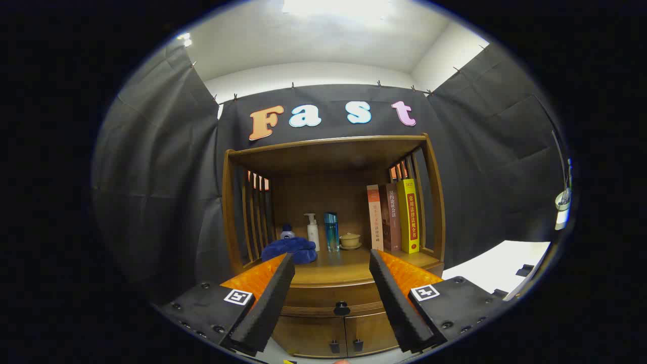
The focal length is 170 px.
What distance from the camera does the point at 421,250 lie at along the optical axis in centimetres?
45.4

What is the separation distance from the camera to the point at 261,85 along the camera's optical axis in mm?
1382

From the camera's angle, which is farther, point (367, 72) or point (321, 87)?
point (367, 72)

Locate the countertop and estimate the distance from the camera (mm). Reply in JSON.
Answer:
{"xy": [333, 270], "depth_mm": 430}

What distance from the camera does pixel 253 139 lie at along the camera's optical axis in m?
1.159

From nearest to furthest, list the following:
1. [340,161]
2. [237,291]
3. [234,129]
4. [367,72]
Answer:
[237,291], [340,161], [234,129], [367,72]

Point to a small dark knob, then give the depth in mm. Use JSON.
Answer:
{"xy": [342, 308], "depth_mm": 293}

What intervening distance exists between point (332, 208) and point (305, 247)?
271mm

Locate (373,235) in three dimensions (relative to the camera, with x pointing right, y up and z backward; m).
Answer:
(0.160, -0.189, -0.544)

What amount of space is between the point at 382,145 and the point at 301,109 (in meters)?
1.047

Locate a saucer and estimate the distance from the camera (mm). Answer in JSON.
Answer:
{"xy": [351, 248], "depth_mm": 629}

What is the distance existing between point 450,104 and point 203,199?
7.613 ft

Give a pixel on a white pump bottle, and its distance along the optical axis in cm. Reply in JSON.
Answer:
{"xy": [313, 232], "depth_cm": 67.5}

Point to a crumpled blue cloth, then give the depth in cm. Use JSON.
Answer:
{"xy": [290, 249], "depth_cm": 50.8}

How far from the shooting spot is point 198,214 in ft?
2.672

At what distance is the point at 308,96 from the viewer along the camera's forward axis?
126.1 centimetres

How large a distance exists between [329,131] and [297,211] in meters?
0.751

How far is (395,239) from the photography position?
539 millimetres

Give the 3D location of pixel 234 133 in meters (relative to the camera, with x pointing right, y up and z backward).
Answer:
(-0.785, 0.532, -1.153)

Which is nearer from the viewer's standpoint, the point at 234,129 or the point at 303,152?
the point at 303,152

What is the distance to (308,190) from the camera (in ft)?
2.479

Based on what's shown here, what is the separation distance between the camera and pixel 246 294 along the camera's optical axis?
0.060m
